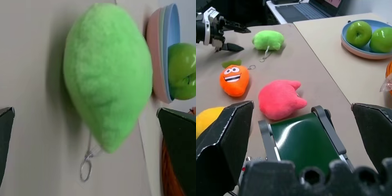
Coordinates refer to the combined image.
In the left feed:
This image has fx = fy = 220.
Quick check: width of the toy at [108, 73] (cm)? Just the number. 5.7
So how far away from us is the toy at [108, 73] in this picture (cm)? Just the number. 12.1
